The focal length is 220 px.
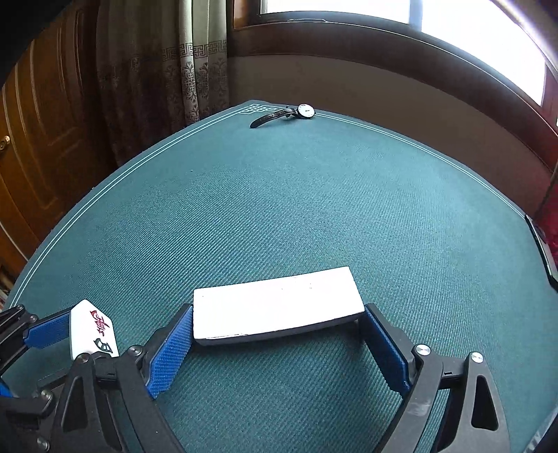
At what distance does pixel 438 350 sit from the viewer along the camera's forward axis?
9.9 cm

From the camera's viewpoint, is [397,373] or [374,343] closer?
[397,373]

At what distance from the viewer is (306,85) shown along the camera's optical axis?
0.476m

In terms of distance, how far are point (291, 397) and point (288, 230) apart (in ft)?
0.374

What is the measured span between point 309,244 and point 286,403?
0.346 ft

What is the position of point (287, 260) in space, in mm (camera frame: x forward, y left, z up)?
(144, -5, -10)

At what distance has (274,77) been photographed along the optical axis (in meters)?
0.497

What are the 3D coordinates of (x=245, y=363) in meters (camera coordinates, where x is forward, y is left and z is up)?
(0.102, 0.018, -0.064)

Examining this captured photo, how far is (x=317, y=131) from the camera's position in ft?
0.936

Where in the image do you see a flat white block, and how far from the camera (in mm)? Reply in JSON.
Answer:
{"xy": [279, 303], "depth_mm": 106}

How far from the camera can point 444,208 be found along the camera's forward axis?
18.4 cm

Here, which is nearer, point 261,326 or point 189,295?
point 261,326

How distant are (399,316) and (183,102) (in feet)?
2.593

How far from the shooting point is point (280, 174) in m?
0.207

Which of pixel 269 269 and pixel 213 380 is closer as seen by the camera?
pixel 213 380

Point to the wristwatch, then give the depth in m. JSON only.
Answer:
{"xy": [303, 112], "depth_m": 0.320}

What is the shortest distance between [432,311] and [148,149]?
0.405m

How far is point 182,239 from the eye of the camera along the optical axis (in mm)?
155

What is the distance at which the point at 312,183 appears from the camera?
19.8cm
